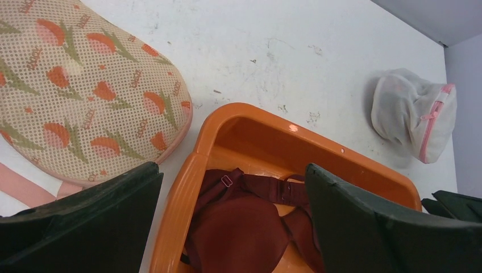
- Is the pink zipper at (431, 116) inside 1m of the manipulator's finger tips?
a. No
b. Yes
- b
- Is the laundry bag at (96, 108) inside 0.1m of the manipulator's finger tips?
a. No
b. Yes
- a
